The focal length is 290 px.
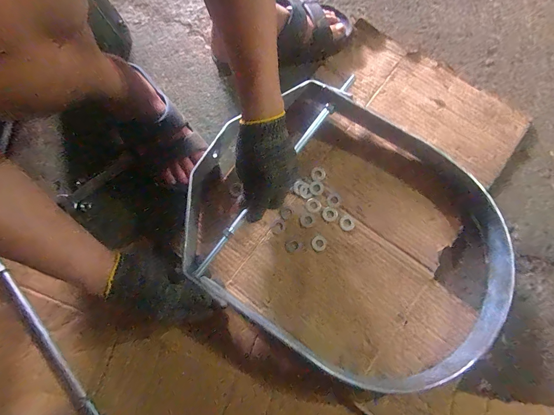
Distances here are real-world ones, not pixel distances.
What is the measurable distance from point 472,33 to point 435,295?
1.673 feet

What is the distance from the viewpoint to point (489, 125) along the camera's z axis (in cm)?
52.6

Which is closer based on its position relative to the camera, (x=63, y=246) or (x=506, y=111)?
(x=63, y=246)

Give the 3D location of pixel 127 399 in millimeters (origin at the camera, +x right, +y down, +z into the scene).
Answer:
(-228, 293, 445)

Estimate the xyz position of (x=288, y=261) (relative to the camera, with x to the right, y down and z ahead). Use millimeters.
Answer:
(19, 89, 481)

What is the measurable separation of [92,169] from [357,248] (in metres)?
0.449

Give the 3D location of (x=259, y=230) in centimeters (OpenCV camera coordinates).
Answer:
(-3.0, 3.9, 49.0)

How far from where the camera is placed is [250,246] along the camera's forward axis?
48.8cm

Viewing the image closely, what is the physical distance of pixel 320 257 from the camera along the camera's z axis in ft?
1.577

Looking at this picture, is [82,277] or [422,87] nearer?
[82,277]

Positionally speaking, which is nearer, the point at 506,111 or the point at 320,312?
the point at 320,312

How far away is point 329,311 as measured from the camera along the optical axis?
464 mm

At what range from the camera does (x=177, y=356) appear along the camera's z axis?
46.1 cm

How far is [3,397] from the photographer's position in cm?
42.7

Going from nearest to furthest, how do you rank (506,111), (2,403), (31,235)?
1. (31,235)
2. (2,403)
3. (506,111)

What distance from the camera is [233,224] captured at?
1.438 ft

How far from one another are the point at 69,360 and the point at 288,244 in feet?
1.267

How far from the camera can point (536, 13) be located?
0.581m

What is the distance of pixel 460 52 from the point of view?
0.565m

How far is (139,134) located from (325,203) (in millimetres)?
334

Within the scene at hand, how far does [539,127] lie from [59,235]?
0.764m

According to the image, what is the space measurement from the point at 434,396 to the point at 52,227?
56.9 cm

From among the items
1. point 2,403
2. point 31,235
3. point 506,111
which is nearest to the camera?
point 31,235
